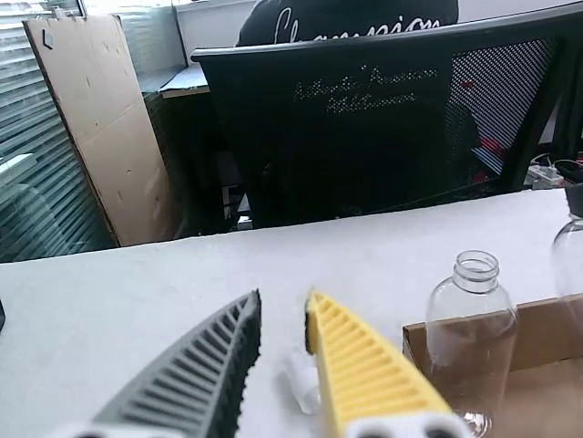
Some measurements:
pixel (x=555, y=90) vs pixel (x=262, y=390) nearer = Pixel (x=262, y=390)
estimated depth of pixel (x=187, y=329) = 34.6 centimetres
viewer distance to pixel (x=342, y=15) = 60.2 centimetres
